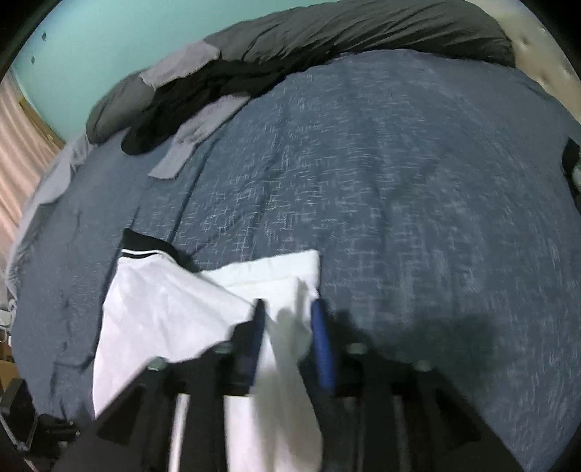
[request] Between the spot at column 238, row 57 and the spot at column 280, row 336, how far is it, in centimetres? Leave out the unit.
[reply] 69.9
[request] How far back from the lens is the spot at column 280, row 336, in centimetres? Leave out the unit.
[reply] 13.0
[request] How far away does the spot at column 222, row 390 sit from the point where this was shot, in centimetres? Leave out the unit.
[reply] 6.1
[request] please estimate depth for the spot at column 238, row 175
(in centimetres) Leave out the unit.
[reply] 24.3
